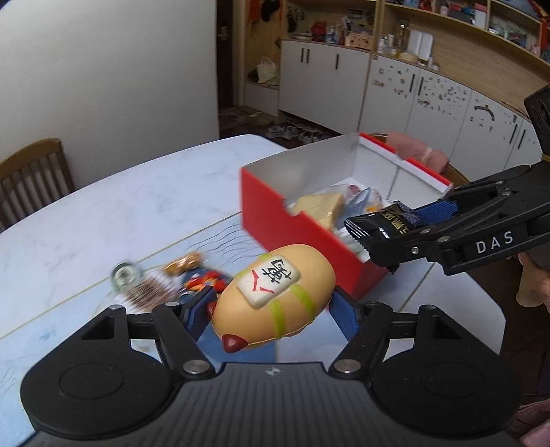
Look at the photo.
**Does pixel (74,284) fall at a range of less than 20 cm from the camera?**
No

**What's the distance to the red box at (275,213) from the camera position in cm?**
Estimated at 31.0 cm.

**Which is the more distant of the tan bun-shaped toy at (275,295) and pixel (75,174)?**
That would be pixel (75,174).

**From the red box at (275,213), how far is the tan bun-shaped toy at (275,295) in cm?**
About 20.0 cm.

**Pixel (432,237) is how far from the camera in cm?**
Maybe 12.4 cm.

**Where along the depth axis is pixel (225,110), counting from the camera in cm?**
That's 292.3 cm.

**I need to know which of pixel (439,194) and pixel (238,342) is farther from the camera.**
Pixel (439,194) is the farther one.

